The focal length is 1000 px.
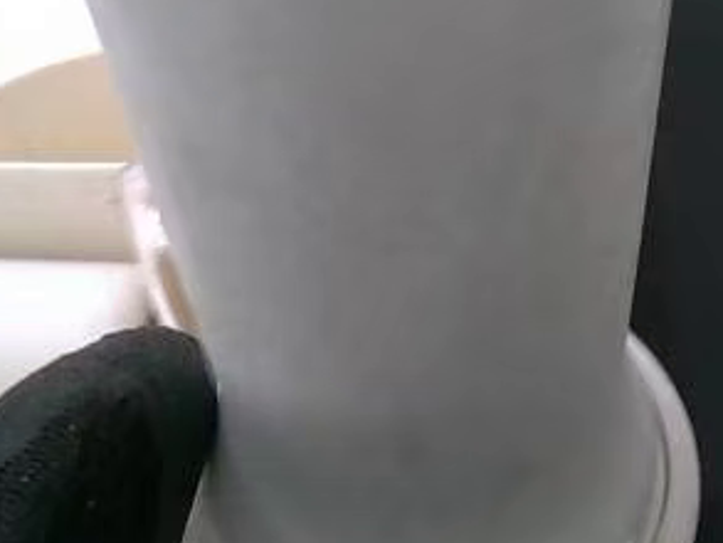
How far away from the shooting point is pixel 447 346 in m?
0.073

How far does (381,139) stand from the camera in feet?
0.200

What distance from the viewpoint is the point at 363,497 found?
88mm

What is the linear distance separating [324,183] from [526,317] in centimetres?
1.9

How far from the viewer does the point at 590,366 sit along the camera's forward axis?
0.269ft

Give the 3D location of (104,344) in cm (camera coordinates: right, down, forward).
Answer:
(-2.2, 0.6, 9.0)

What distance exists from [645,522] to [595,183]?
52 mm

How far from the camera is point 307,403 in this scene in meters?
0.081

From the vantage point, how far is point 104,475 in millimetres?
77

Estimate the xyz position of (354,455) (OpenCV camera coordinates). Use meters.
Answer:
(0.000, 0.015, 0.084)

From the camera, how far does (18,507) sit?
0.068 m

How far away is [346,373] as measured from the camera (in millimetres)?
76

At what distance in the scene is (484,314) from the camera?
71 mm

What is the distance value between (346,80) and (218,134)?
0.010 meters

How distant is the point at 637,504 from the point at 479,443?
3.0 centimetres

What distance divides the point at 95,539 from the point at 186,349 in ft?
0.082

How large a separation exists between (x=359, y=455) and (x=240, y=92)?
0.035 meters

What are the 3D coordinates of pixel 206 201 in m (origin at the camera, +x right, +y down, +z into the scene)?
(-0.010, -0.005, 0.070)
